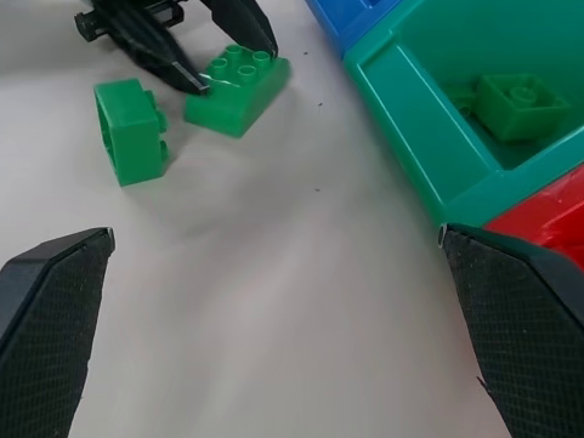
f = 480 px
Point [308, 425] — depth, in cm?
15.3 cm.
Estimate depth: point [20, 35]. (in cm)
28.1 cm.
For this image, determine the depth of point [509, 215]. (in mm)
161 mm.
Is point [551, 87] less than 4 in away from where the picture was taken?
No.
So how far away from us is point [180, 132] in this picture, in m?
0.238 m.
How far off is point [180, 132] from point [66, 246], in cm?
16.6 cm.
